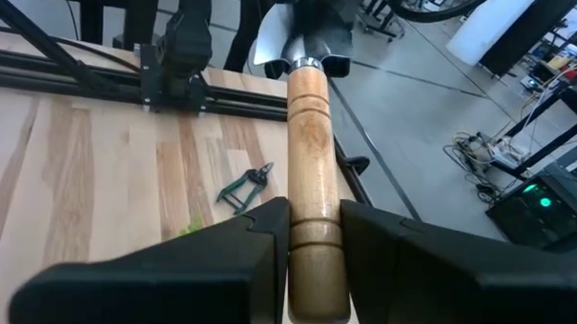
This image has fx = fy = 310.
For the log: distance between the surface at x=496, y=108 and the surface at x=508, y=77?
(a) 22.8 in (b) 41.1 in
b

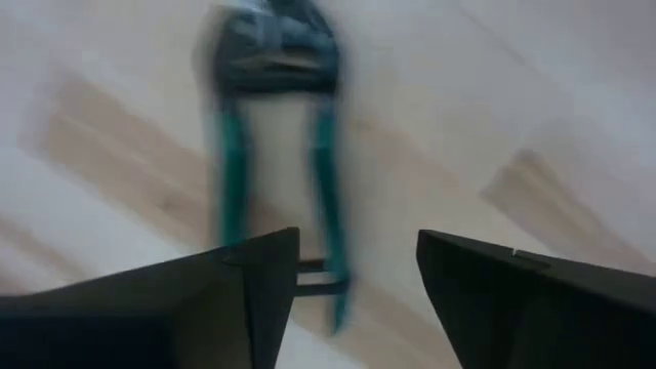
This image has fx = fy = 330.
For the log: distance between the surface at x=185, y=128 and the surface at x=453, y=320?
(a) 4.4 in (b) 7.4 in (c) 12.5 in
a

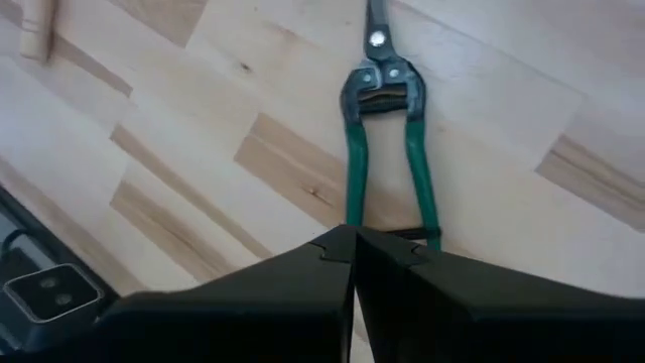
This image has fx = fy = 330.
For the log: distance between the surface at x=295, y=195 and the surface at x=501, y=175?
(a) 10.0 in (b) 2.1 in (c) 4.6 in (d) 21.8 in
c

